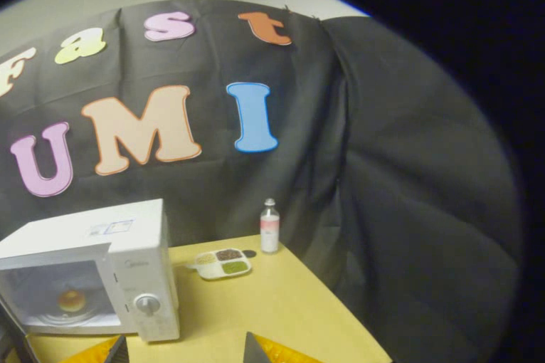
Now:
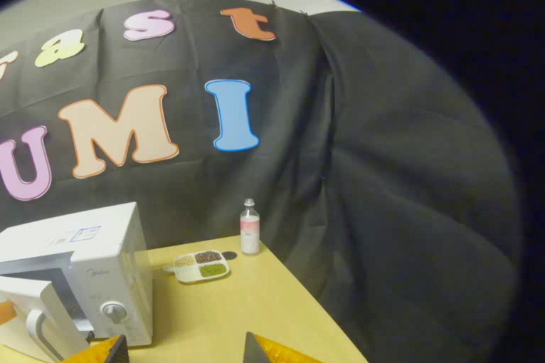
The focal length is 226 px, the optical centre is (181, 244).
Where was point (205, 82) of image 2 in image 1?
[226, 85]
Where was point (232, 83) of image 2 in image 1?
[252, 86]
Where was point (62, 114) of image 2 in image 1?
[85, 111]
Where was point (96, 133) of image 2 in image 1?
[119, 131]
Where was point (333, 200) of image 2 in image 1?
[347, 201]
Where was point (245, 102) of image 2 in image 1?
[265, 104]
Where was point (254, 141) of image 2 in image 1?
[273, 143]
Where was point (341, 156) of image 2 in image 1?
[354, 159]
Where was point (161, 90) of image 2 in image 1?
[184, 90]
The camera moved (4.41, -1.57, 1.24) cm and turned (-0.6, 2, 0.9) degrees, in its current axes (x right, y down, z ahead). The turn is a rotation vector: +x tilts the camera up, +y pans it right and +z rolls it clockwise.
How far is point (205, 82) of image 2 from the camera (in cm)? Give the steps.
In image 1: (226, 85)
Lens distortion: too large to triangulate
Depth ≈ 55.6 cm
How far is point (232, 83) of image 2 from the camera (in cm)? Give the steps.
In image 1: (252, 86)
Lens distortion: too large to triangulate
Depth ≈ 55.5 cm
